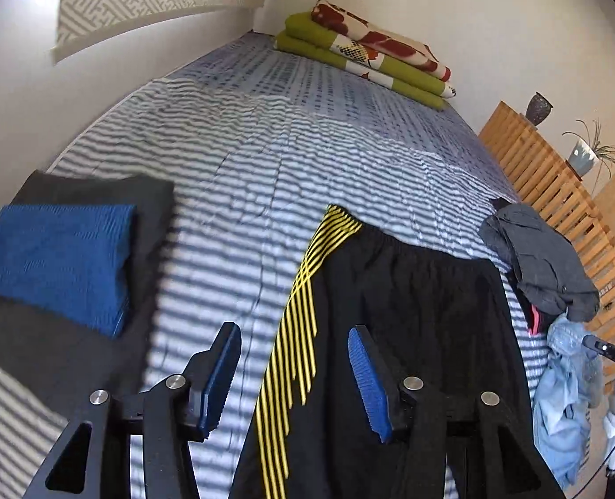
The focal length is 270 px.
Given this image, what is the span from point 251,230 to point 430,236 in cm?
32.1

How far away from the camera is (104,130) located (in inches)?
16.00

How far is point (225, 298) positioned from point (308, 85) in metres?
0.789

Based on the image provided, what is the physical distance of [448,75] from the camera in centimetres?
113.9

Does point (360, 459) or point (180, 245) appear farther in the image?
point (180, 245)

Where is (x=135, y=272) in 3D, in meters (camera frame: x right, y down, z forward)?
(-0.192, 0.025, 0.260)

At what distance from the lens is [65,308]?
20.1 cm

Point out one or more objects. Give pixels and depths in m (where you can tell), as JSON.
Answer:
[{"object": "slatted wooden board", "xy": [559, 204]}, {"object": "striped bed", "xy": [249, 155], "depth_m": 0.452}]

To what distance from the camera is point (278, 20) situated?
1.354 metres

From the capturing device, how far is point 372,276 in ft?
1.174

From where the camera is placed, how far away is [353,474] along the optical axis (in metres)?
0.201

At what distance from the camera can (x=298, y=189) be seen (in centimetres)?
43.1

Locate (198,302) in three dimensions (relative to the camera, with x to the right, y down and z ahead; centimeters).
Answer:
(-12.1, 6.0, 28.2)

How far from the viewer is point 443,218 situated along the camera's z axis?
52.0 cm

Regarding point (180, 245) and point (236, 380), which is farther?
point (180, 245)

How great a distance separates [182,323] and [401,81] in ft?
4.946

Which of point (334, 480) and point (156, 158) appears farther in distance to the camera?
point (156, 158)

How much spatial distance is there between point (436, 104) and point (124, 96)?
1483 millimetres
